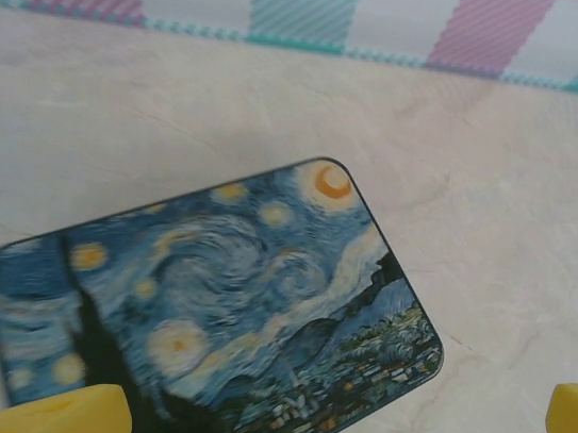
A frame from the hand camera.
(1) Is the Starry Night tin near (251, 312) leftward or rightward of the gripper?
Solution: left
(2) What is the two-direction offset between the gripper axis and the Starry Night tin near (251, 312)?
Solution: 3.7 centimetres left, 3.4 centimetres down
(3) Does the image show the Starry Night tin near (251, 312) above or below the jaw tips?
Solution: above
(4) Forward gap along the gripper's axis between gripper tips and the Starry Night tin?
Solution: approximately 8.7 centimetres
